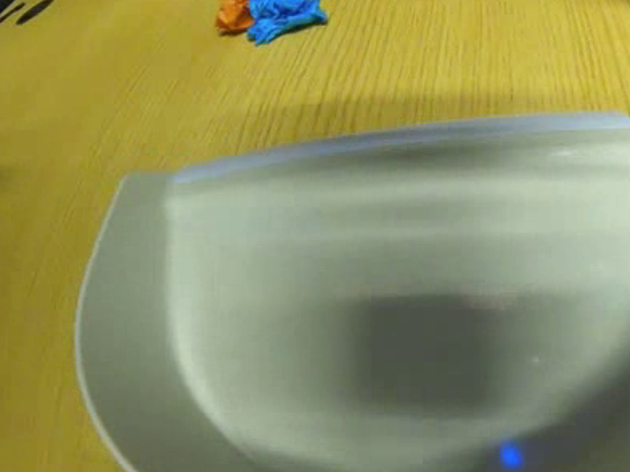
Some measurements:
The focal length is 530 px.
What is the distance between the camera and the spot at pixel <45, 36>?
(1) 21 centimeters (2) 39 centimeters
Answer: (2)
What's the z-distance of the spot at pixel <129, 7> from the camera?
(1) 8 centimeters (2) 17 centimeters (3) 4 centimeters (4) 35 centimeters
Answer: (4)
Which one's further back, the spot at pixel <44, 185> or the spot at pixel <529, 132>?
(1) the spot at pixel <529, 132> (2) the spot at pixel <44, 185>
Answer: (2)
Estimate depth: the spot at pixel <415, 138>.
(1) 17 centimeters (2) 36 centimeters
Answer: (1)
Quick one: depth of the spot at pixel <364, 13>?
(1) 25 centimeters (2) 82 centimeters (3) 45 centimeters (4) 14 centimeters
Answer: (1)
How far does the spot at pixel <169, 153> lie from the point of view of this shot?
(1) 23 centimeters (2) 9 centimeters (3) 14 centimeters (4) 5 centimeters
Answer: (1)
